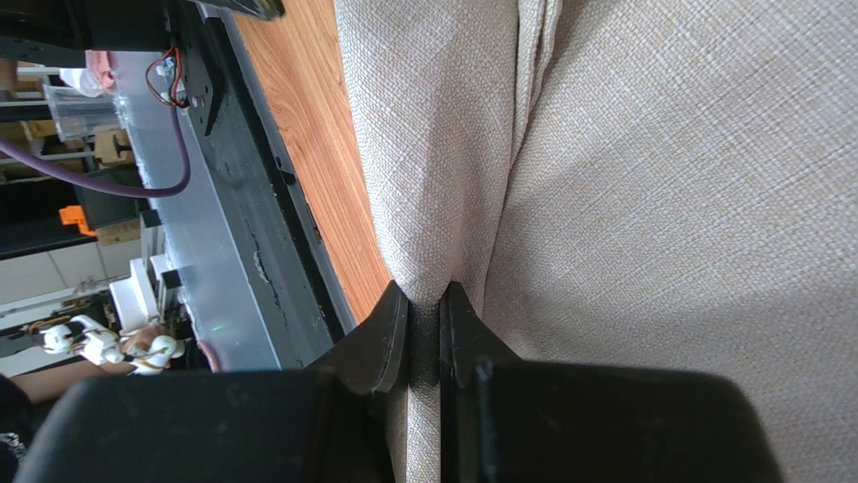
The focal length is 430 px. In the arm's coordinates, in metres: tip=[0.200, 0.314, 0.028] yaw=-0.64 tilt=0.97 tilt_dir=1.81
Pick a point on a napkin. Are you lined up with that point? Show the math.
Napkin: at (654, 202)
Going straight down, the gripper lands at: (460, 275)
Offset right in the image ≈ 0.065 m
Offset up in the image ≈ 0.040 m
Image right, in the arm's axes = (cos(yaw), sin(yaw)) = (cos(-0.64), sin(-0.64)) = (0.802, -0.597)
Image up, in the arm's axes = (-sin(yaw), cos(yaw)) = (0.597, 0.802)
Move = offset right × image right + offset up × image up = 0.065 × (0.802, -0.597) + 0.040 × (0.597, 0.802) = (0.076, -0.007) m
Goal = tip + move = (0.200, 0.314) + (0.076, -0.007) = (0.276, 0.307) m
Length of the move = √(0.076² + (-0.007)²) = 0.076 m
Lined up (within 0.02 m)? 0.076 ≥ 0.02, so no
